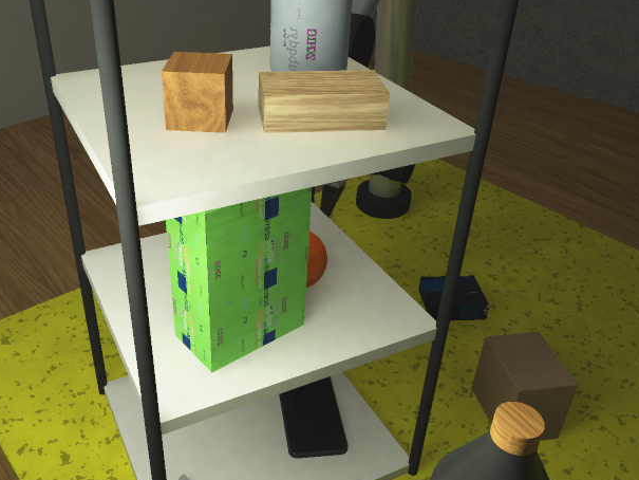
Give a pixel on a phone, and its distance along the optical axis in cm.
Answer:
[313, 421], 78.7 cm

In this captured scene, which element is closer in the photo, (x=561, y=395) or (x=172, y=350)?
(x=172, y=350)

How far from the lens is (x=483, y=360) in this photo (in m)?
0.840

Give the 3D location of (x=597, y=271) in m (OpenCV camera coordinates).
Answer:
(0.454, 0.051, 1.124)

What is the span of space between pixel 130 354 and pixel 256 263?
0.149 metres

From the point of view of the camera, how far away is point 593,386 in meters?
0.900

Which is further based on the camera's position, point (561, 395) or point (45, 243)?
point (45, 243)

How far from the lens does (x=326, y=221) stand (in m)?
0.796

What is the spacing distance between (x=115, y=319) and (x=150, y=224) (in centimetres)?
173.5

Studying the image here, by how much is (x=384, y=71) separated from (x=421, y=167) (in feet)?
1.237

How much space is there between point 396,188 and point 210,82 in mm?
759

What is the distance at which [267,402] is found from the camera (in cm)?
81.8

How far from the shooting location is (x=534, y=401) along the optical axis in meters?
0.772

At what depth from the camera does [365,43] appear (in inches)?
32.78

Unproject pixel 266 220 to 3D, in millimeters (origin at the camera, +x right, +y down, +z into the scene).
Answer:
(-43, -16, 534)

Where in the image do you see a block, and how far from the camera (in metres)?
(322, 100), 0.511 metres

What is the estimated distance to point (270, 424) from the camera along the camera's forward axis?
31.06 inches

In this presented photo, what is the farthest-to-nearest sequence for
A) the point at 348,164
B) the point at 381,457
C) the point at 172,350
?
the point at 381,457, the point at 172,350, the point at 348,164

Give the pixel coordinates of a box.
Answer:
(239, 275)

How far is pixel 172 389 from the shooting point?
556 mm
